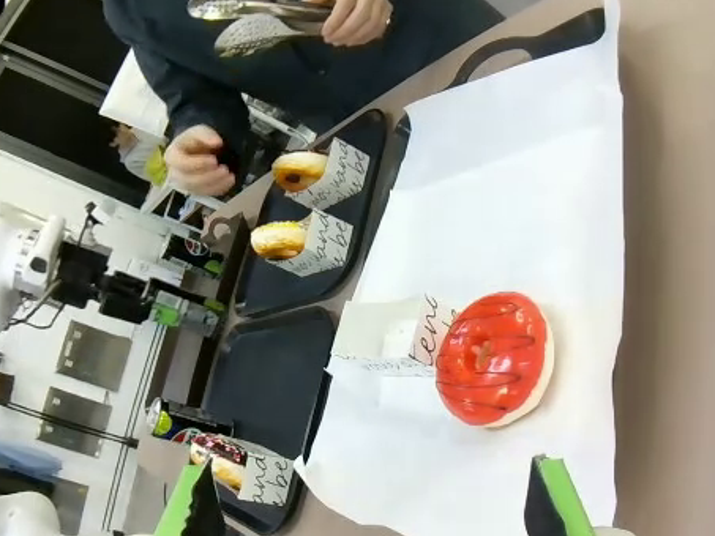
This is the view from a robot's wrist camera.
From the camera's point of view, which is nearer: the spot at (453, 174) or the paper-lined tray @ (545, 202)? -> the paper-lined tray @ (545, 202)
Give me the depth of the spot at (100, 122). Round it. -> 4.1 meters
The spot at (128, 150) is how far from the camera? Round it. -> 3.6 meters
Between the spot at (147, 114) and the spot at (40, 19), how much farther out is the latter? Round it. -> 0.7 meters
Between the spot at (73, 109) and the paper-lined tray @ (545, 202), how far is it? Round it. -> 4.4 meters
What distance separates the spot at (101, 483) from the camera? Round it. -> 3.9 meters
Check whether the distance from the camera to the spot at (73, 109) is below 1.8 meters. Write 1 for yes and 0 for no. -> 0
